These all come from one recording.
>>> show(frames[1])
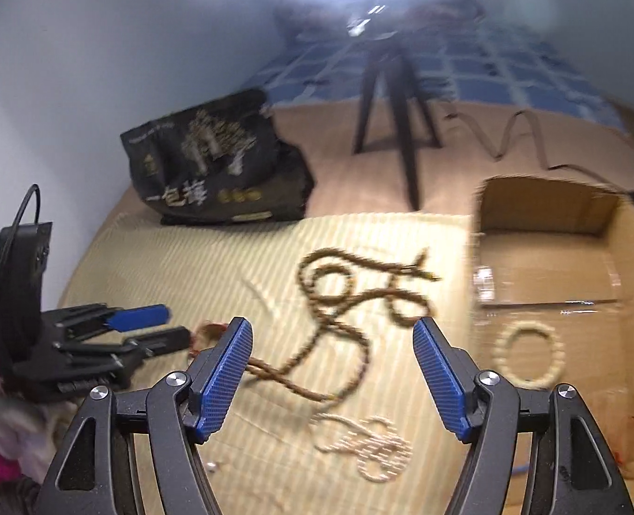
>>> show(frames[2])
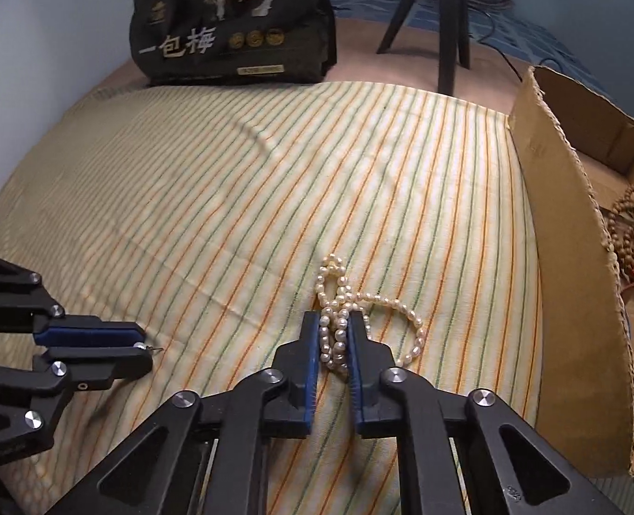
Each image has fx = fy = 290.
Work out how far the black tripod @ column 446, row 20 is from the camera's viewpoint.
~6.9 inches
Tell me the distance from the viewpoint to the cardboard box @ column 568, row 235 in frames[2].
~3.6 inches
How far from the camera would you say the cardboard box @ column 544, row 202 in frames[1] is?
~7.5 inches
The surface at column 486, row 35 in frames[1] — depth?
~24.5 inches
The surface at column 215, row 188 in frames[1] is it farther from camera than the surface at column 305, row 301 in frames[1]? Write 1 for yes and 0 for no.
1
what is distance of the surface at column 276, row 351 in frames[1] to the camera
~9.2 inches
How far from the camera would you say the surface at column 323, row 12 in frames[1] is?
~28.7 inches
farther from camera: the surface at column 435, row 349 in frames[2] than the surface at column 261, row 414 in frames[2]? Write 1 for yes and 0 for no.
1
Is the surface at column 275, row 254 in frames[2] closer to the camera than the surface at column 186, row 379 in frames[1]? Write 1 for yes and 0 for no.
0
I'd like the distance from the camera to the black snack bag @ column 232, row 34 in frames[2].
~7.8 inches
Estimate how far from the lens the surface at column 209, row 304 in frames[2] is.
~5.1 inches
